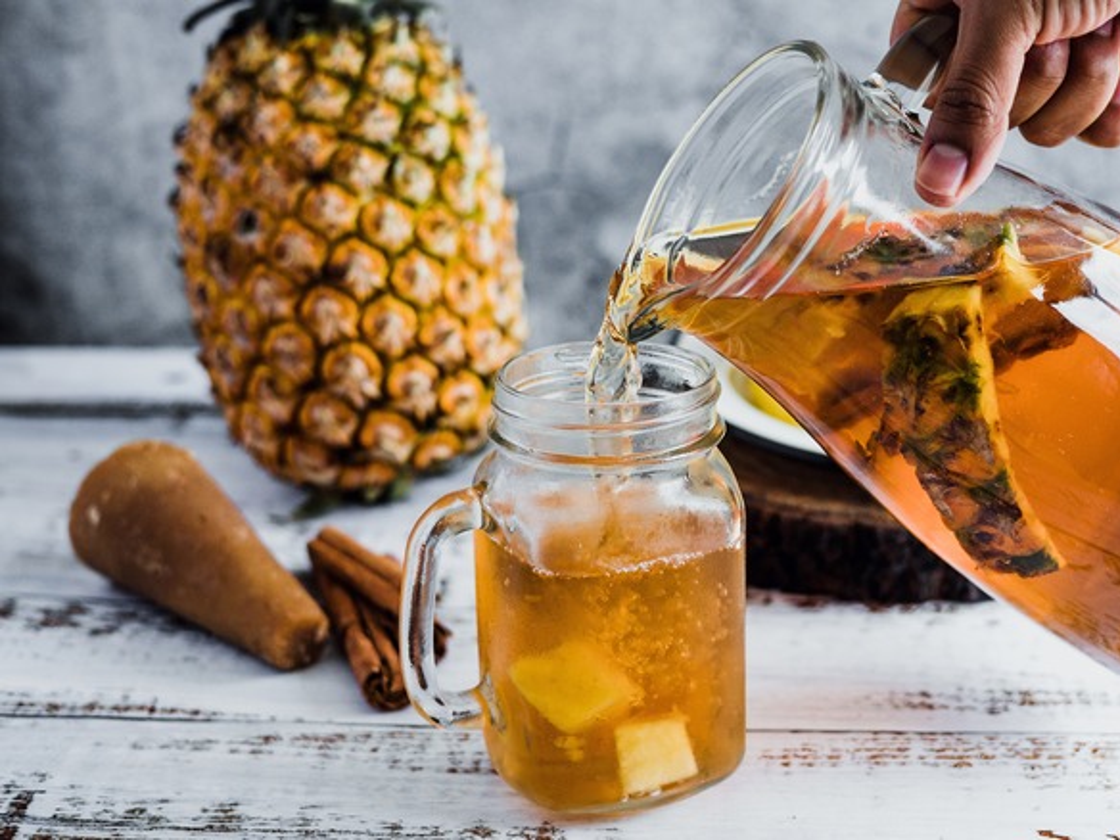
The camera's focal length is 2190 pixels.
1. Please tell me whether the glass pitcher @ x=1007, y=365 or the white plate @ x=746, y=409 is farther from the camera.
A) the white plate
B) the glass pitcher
A) the white plate
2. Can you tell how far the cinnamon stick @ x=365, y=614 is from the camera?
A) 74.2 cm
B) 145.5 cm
A) 74.2 cm
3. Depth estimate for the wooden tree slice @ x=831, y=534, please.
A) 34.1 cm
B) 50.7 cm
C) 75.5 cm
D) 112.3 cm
C) 75.5 cm
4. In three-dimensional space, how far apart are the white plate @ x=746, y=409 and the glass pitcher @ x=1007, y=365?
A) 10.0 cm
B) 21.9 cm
B) 21.9 cm
